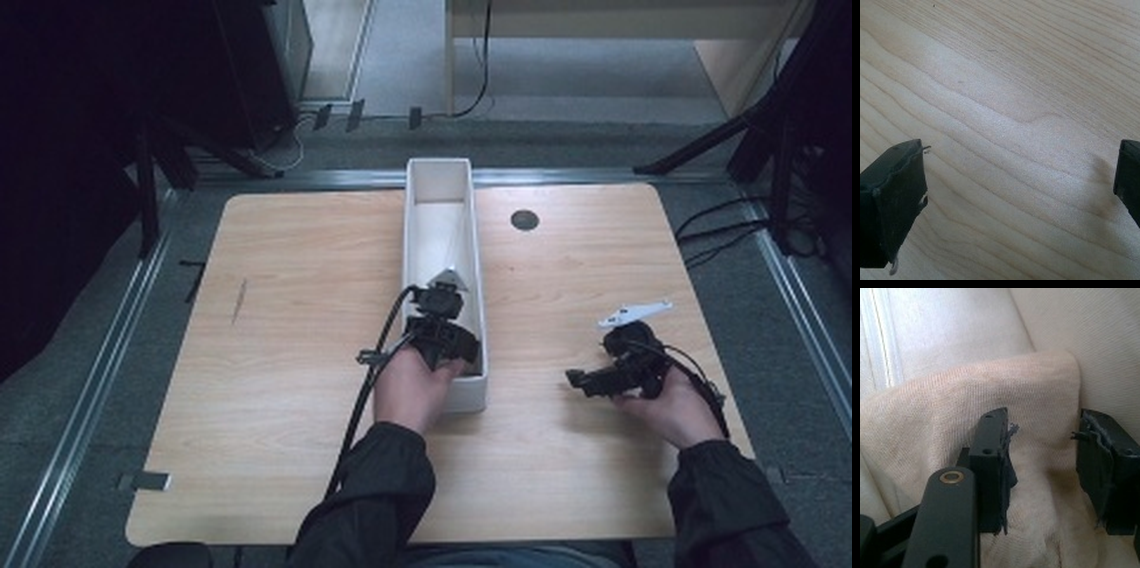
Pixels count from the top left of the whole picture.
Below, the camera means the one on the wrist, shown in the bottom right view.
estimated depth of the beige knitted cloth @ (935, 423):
11 cm
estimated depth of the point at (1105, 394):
9 cm
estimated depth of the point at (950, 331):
14 cm
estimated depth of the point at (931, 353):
13 cm
